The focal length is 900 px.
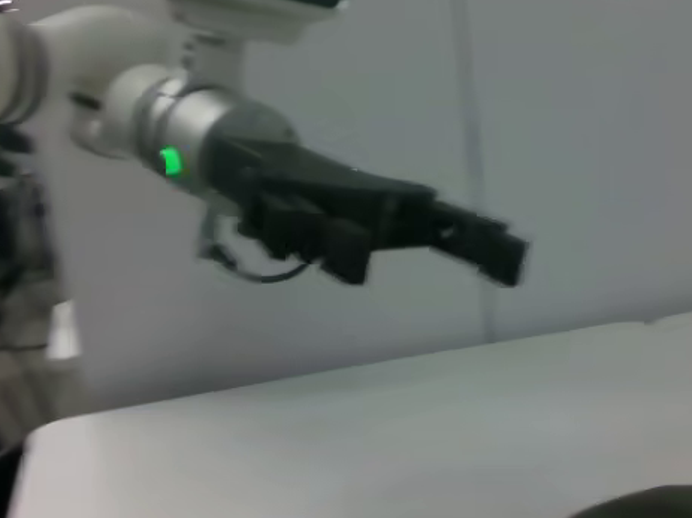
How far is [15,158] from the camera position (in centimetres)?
150.1

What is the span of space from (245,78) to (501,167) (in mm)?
252

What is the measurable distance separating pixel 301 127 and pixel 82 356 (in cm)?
27.9

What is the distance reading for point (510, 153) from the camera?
33.24 inches

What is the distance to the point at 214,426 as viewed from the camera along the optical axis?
0.738 metres

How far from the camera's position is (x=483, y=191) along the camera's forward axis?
84.7 cm

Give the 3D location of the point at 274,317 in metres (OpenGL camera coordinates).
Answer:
(-0.066, -0.054, -0.832)

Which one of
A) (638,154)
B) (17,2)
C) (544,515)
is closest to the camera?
(544,515)

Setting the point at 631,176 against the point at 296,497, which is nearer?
the point at 296,497

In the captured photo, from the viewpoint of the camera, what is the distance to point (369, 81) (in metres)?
0.800

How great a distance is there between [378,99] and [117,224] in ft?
0.832

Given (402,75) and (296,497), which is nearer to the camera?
(296,497)

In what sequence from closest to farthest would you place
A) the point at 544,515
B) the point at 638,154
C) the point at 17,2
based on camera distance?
the point at 544,515 < the point at 17,2 < the point at 638,154

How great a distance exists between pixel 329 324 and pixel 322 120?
0.191 metres

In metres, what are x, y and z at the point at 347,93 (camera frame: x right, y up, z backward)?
(0.001, 0.147, -0.798)

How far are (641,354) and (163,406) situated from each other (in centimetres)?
42.5

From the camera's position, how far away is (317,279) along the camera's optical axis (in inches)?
32.81

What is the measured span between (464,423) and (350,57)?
33.0 centimetres

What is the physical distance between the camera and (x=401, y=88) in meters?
0.808

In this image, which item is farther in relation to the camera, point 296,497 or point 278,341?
point 278,341

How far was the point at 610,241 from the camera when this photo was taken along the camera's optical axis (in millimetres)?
888

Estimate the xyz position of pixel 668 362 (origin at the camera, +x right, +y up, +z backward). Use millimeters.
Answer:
(277, -88, -776)

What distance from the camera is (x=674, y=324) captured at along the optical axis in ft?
2.880
